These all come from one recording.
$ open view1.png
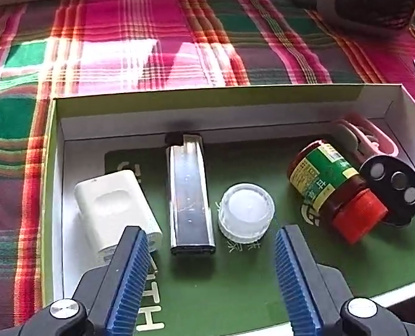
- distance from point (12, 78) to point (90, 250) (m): 0.163
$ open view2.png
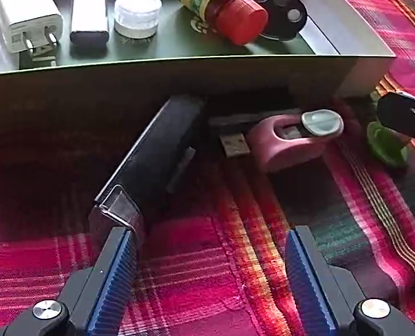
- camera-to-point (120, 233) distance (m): 0.111
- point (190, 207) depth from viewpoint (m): 0.159
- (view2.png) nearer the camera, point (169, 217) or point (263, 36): point (169, 217)
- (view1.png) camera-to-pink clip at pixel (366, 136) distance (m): 0.243
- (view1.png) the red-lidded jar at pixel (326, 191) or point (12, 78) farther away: point (12, 78)
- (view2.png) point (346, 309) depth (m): 0.079
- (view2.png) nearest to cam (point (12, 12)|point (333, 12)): point (12, 12)
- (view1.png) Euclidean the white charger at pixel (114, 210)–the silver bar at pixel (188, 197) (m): 0.041
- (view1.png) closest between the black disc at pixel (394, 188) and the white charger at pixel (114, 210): white charger
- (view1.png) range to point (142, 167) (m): 0.222
